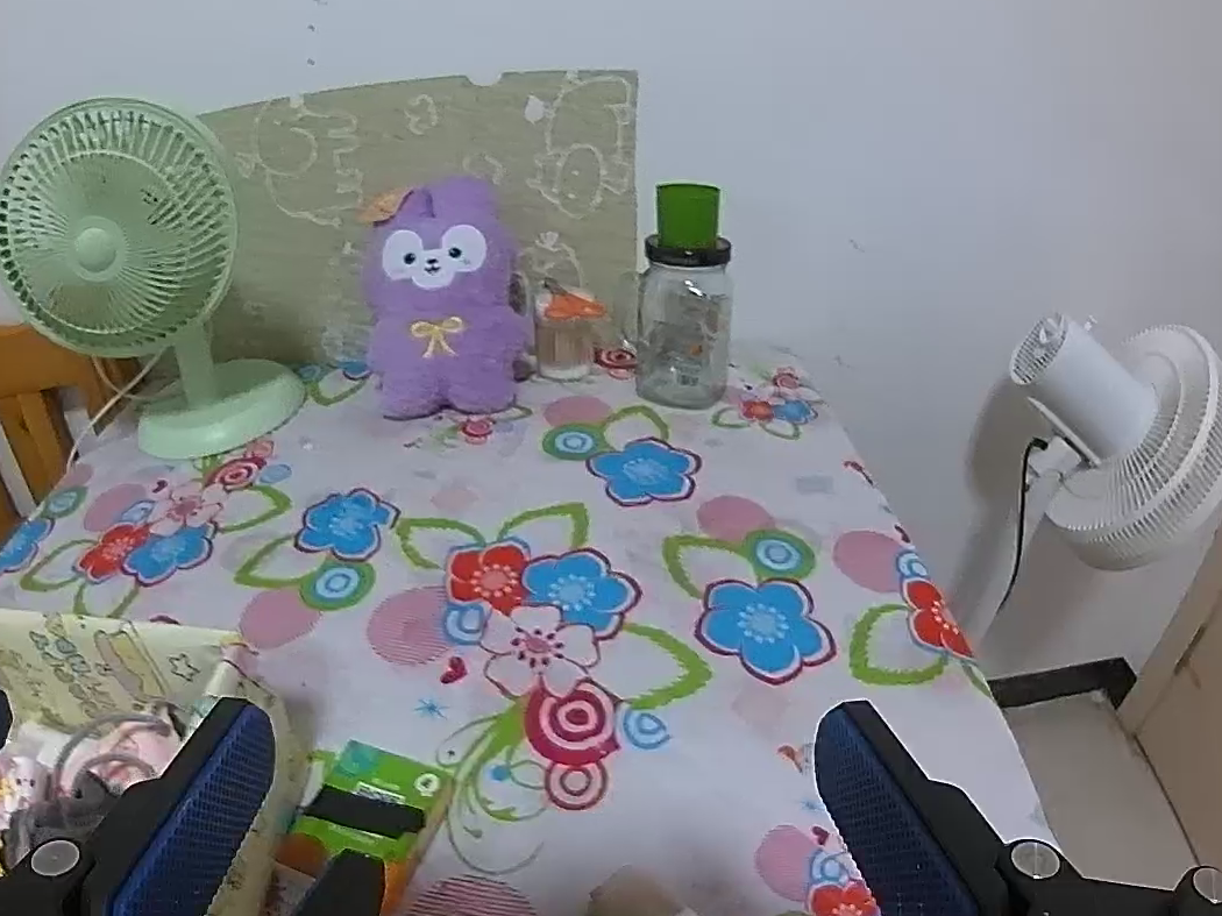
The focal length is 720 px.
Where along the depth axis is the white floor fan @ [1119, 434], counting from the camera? Approx. 0.561 m.
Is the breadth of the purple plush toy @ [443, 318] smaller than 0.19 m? Yes.
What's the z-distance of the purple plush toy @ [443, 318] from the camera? Approx. 0.591 m.
